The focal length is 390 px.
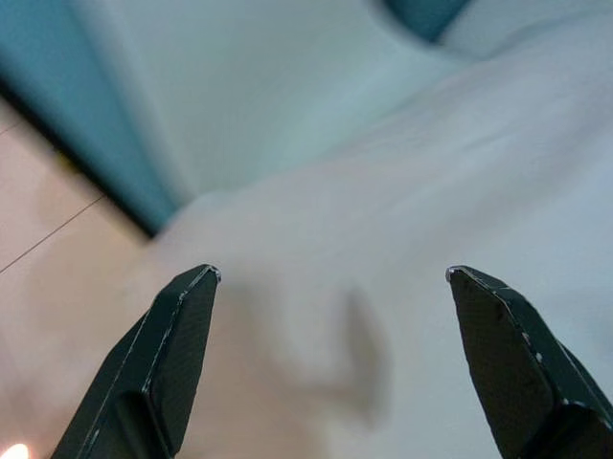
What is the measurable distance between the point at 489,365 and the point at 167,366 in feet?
0.23

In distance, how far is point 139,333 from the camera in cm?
7.3

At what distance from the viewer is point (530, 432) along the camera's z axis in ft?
0.23

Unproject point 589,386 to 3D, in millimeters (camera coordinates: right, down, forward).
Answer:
(48, 27, 67)

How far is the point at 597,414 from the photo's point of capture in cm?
6.3

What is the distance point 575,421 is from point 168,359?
0.07 metres

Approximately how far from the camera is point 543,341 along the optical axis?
2.93 inches

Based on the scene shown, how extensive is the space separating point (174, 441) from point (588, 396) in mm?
74

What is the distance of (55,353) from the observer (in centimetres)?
81.3

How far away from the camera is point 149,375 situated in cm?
6.8

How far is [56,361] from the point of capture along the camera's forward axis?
0.81 m

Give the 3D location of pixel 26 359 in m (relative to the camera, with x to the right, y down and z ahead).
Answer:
(-0.601, 0.279, 0.825)

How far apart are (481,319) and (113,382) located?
0.259 ft

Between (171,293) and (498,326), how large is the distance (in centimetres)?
7.1

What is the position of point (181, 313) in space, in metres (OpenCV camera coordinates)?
(-0.026, 0.017, 0.079)

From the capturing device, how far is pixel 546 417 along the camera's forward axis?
0.221 feet

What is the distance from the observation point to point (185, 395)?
0.08 meters
